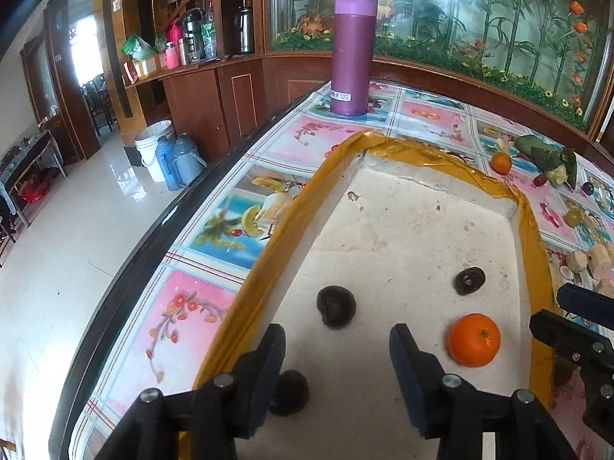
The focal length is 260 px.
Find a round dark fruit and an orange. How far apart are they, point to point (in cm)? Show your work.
Round dark fruit: at (336, 306), depth ≈ 15.2 cm
Orange: at (474, 340), depth ≈ 13.4 cm
Gap in the image plane ≈ 8.4 cm
Depth gap = 15.2 - 13.4 = 1.8 cm
Distance = √(gap in the image plane² + depth gap²) = √(8.4² + 1.8²) = 8.6 cm
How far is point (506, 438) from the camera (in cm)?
5.3
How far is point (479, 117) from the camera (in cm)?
39.5
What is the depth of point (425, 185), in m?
0.249
